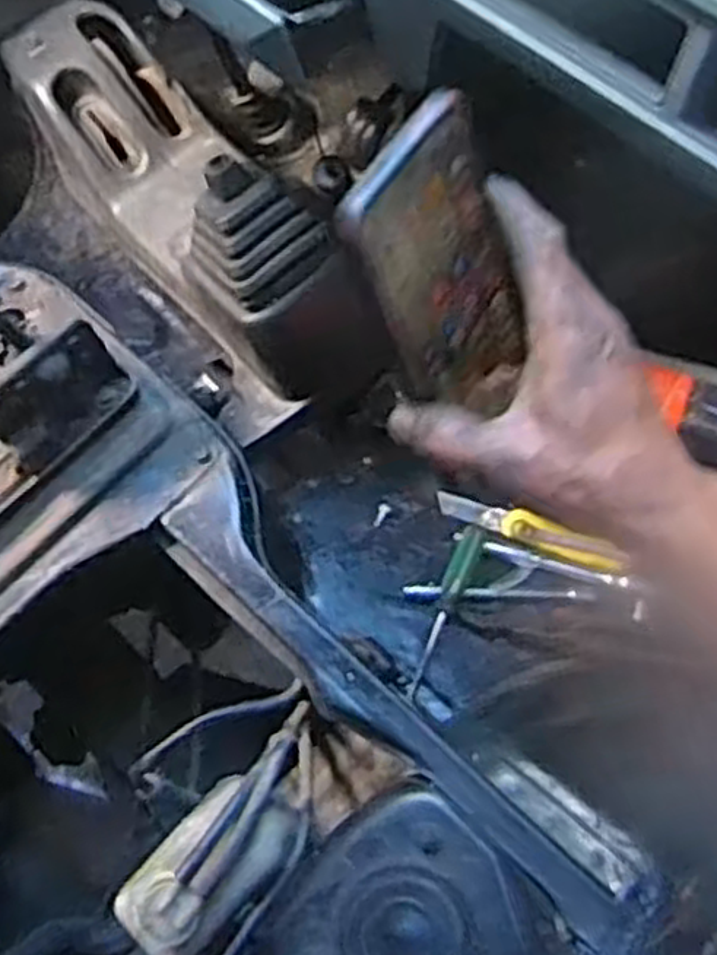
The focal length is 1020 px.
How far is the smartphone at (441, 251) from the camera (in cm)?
42.1
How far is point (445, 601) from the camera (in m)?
0.899
